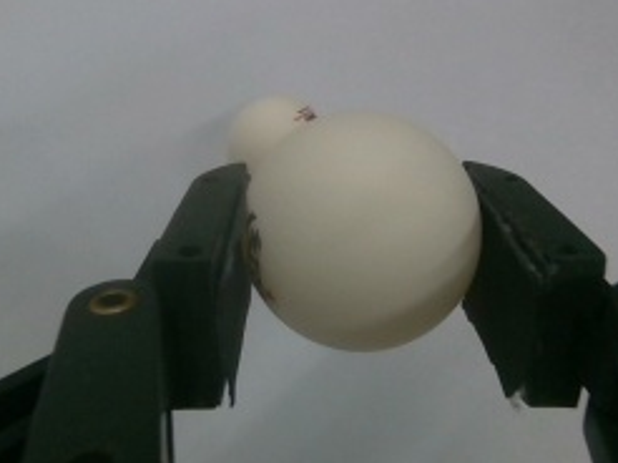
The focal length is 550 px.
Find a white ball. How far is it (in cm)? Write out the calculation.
Position in the image: (272, 117)
Endpoints: (229, 153), (296, 99)
Apparent size = √((296 − 229)² + (153 − 99)²) = 86 px
True size ≈ 3.2 cm
Depth = focal length × true size ÷ apparent size = 550 × 3.2 ÷ 86 = 20.5 cm
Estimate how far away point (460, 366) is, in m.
0.199
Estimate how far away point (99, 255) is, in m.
0.199
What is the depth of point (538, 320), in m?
0.064
